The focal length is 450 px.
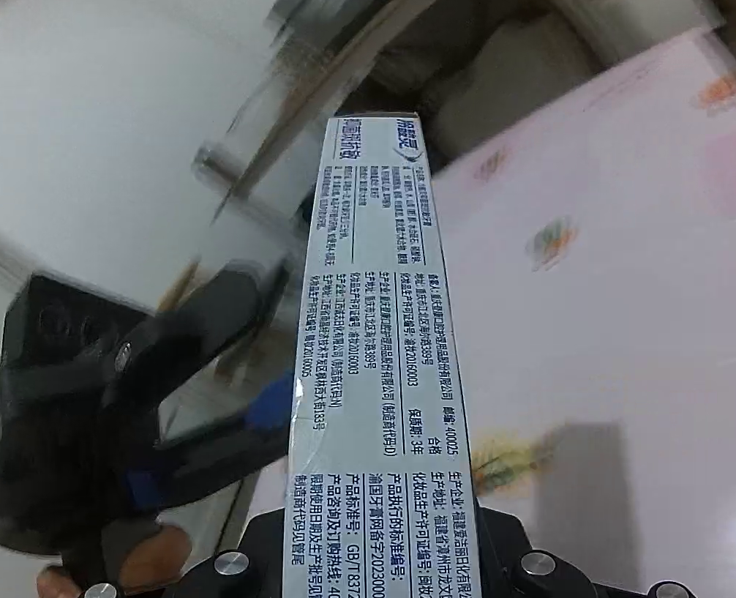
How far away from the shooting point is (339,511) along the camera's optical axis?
74 millimetres

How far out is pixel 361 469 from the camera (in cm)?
7.9

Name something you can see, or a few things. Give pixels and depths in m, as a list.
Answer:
- long toothpaste box [383,473]: 0.078 m
- pink counter [708,326]: 0.189 m

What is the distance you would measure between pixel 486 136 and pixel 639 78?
34.92 inches

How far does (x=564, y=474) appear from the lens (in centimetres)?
21.2

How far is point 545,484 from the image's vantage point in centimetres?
21.8

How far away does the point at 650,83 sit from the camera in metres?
0.35

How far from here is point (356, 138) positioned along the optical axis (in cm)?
14.5

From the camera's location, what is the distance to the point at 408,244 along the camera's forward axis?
0.375 feet

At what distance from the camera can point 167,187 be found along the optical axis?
1577 millimetres

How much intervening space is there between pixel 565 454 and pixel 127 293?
5.305 feet

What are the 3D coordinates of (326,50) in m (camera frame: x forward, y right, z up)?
(0.880, -0.094, 0.551)

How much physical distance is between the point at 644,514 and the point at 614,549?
0.86 inches

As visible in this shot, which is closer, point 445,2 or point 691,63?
point 691,63

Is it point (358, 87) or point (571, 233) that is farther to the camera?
point (358, 87)

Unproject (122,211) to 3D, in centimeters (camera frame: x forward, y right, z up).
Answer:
(148.4, -91.2, 35.5)

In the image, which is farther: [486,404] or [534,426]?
[486,404]

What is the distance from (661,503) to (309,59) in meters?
1.25
